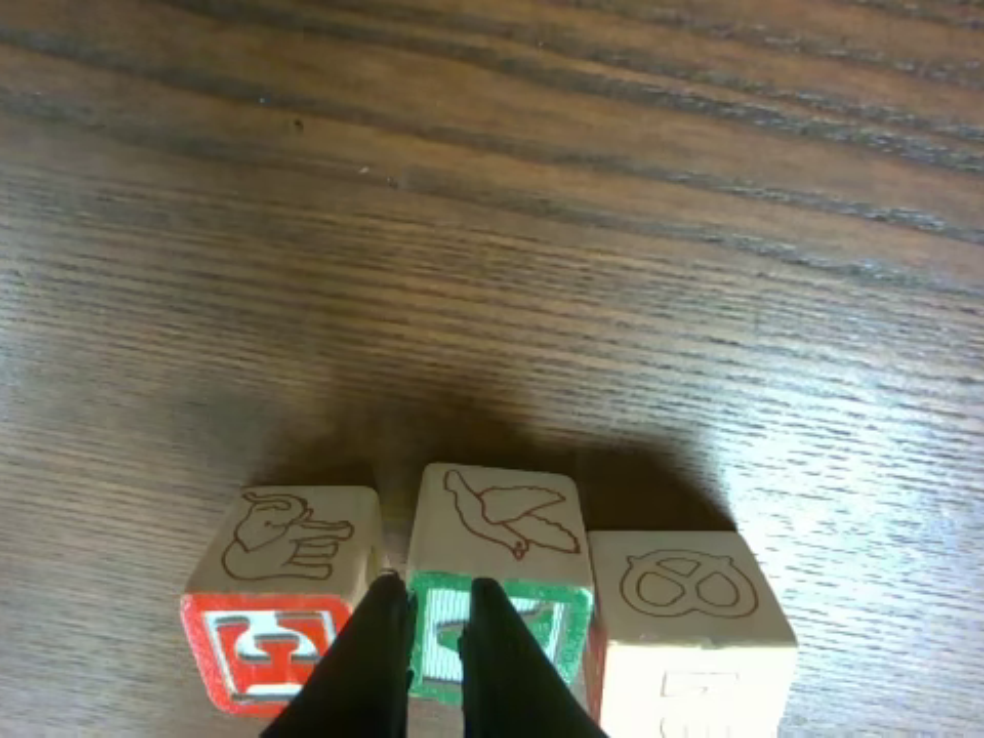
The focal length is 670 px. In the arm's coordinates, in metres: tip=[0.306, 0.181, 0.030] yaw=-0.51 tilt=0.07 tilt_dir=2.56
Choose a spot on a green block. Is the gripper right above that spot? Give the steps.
Green block: at (497, 538)
Where the gripper would land: (438, 545)
Offset right in the picture ≈ 0.009 m
Offset up in the picture ≈ 0.000 m
Picture right, in the arm's axes = (cos(yaw), sin(yaw)) = (cos(-0.51), sin(-0.51)) = (0.873, -0.488)
Picture up, in the arm's axes = (-sin(yaw), cos(yaw)) = (0.488, 0.873)
Move = offset right × picture right + offset up × picture up = 0.009 × (0.873, -0.488) + 0.000 × (0.488, 0.873) = (0.008, -0.004) m
New position = tip + move = (0.306, 0.181) + (0.008, -0.004) = (0.314, 0.177) m
Length of the move = √(0.008² + (-0.004)²) = 0.009 m
Lined up (within 0.02 m)? 0.009 < 0.02, so yes
